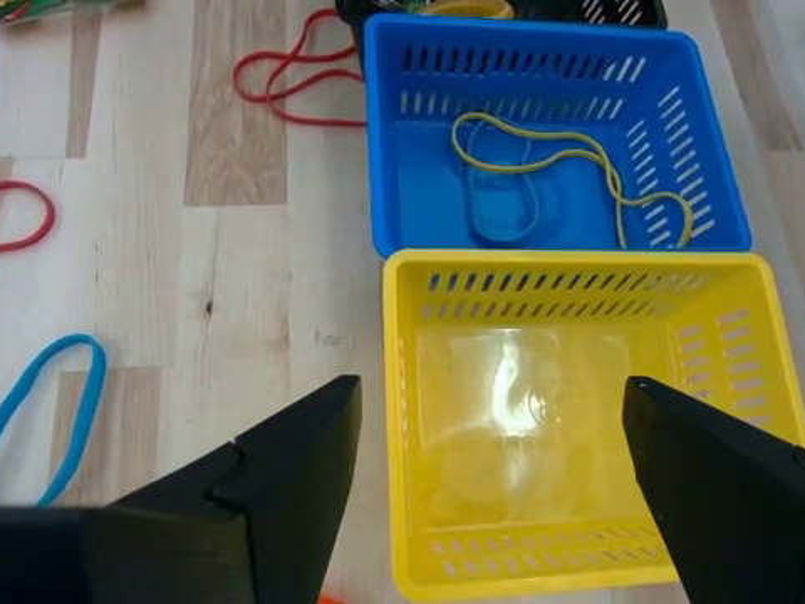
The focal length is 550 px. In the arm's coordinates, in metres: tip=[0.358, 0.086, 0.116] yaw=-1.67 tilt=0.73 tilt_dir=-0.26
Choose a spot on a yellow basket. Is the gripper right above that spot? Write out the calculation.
Yellow basket: at (577, 418)
Going straight down, the gripper lands at: (424, 455)
Error right in the image ≈ 0.069 m
Error up in the image ≈ 0.017 m
Image right, in the arm's axes = (cos(yaw), sin(yaw)) = (cos(-1.67), sin(-1.67)) = (-0.099, -0.995)
Image up, in the arm's axes = (-sin(yaw), cos(yaw)) = (0.995, -0.099)
Move = error right * image right + error up * image up = 0.069 * (-0.099, -0.995) + 0.017 * (0.995, -0.099) = (0.010, -0.070) m
Target = tip + move = (0.358, 0.086) + (0.010, -0.070) = (0.368, 0.016) m
Length of the move = sqrt(0.010^2 + (-0.070)^2) = 0.071 m
Lined up (within 0.02 m)? 0.071 >= 0.02, so no
